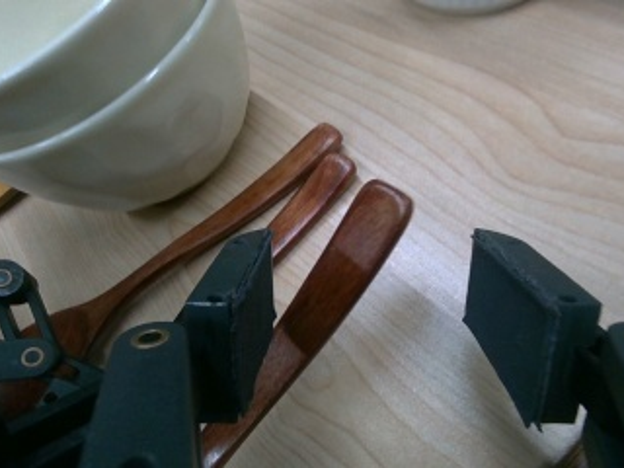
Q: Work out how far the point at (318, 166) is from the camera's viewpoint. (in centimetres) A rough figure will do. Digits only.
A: 17
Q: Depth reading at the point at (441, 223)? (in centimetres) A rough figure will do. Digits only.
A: 14
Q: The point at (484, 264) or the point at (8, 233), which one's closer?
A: point at (484, 264)
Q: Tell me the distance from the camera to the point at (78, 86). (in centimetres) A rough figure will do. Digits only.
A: 12
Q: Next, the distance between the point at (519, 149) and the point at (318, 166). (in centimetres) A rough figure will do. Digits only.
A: 7
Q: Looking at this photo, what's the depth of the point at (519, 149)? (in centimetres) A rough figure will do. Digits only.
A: 15
